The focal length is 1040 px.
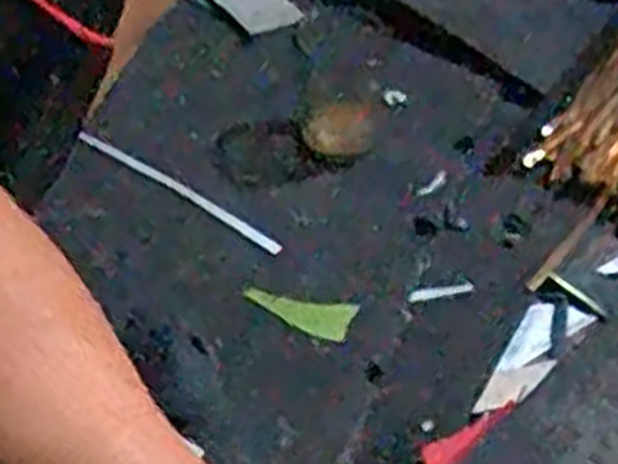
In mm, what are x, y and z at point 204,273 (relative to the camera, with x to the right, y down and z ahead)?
(-70, 28, 693)

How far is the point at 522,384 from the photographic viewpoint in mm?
666

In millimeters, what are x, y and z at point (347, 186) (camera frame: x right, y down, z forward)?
(28, -34, 775)

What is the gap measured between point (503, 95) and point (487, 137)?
0.153 feet

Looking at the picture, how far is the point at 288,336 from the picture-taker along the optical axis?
0.67 meters

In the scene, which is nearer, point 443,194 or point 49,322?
point 49,322

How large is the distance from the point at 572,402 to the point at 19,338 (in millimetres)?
420

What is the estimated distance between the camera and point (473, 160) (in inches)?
31.01

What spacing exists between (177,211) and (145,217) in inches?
0.96

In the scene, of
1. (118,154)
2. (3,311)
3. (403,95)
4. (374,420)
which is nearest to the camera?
(3,311)

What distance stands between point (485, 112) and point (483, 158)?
5.4 centimetres

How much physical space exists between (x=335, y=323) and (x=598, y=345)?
0.18 m

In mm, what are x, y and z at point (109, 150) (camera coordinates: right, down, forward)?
(-143, -58, 747)

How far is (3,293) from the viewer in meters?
0.34

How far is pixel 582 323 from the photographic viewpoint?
27.67 inches

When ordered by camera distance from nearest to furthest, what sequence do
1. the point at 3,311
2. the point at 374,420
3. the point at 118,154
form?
the point at 3,311
the point at 374,420
the point at 118,154

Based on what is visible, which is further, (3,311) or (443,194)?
(443,194)

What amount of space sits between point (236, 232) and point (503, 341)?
7.80 inches

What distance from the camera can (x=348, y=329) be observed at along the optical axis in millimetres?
674

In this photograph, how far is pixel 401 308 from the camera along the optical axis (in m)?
0.70

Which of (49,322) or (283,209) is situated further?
(283,209)

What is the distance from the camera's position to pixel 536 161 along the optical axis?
788mm

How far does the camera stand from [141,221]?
71.0cm
